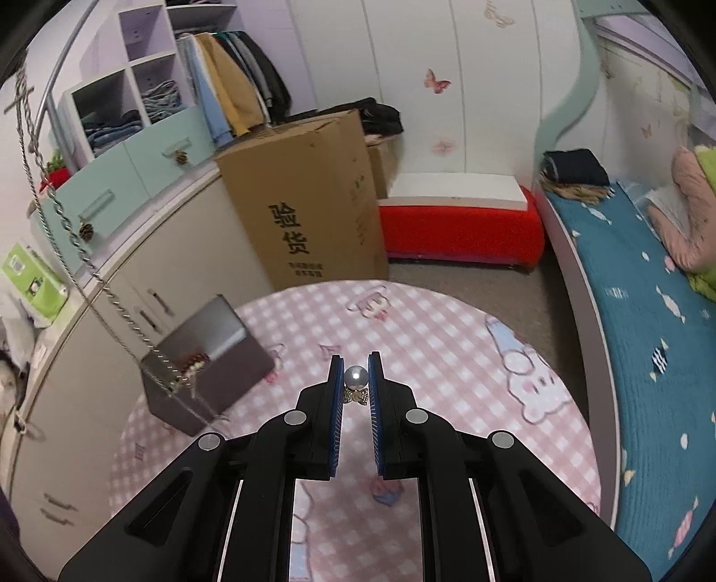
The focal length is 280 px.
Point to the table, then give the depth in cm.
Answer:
(448, 340), 27.5 cm

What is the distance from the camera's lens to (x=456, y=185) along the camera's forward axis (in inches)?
45.74

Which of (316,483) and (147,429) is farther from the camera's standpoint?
(147,429)

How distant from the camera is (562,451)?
16.2cm

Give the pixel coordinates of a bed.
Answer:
(649, 336)

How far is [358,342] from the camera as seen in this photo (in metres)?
0.299

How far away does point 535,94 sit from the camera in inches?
31.44

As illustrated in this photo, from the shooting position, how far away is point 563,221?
2.675ft

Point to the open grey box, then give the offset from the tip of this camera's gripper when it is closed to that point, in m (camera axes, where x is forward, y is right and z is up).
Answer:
(224, 381), offset (0.124, -0.133, -0.048)

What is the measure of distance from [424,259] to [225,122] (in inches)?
44.82

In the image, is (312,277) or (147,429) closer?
(147,429)

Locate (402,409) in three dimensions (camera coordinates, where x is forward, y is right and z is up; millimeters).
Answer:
(84, 16, -36)

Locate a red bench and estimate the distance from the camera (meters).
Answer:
(461, 228), 1.124 meters

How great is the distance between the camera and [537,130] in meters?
0.928

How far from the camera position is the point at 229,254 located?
37.98 inches

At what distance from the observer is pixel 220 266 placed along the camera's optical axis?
0.929m

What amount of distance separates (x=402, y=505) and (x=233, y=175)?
38.46 inches

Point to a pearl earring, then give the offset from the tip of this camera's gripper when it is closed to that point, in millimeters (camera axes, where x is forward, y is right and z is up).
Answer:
(356, 376), offset (-10, 0, 2)

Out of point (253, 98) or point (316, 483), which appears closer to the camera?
point (316, 483)

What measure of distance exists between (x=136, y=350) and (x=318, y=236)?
704 millimetres

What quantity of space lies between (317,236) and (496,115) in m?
1.029

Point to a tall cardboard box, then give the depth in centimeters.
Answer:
[309, 202], 82.7 centimeters

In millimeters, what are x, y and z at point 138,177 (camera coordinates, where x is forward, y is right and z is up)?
(620, -685, 385)
